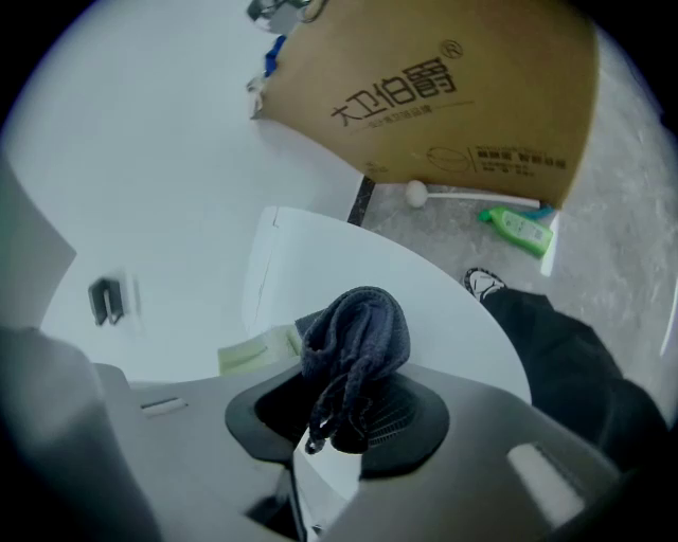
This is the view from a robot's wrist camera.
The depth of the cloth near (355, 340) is 0.085 metres.
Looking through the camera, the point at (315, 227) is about 0.224 metres away.
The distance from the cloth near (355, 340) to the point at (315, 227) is 0.181 metres.
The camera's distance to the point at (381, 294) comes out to 0.098 metres.
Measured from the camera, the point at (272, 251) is 0.347 metres away.
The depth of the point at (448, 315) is 0.095 metres.
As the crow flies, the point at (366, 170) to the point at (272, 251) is 0.614 metres.
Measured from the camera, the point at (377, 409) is 0.074 metres away.
